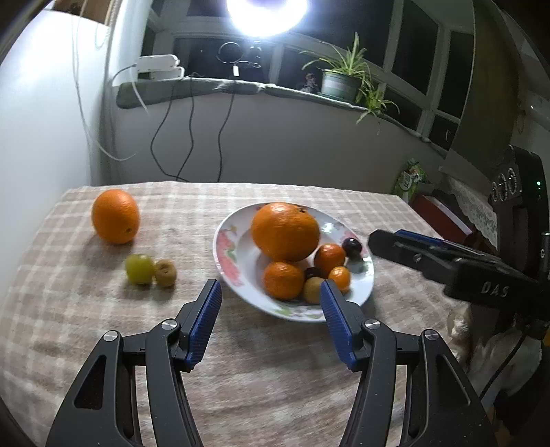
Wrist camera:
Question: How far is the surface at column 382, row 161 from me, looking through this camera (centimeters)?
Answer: 78.3

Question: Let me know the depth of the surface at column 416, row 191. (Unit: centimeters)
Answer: 78.9

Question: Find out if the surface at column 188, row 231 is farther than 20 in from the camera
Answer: No

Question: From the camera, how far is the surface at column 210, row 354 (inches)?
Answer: 5.6

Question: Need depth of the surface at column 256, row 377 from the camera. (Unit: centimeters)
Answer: 13.5

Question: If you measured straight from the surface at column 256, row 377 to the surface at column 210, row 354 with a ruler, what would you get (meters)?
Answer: 0.041

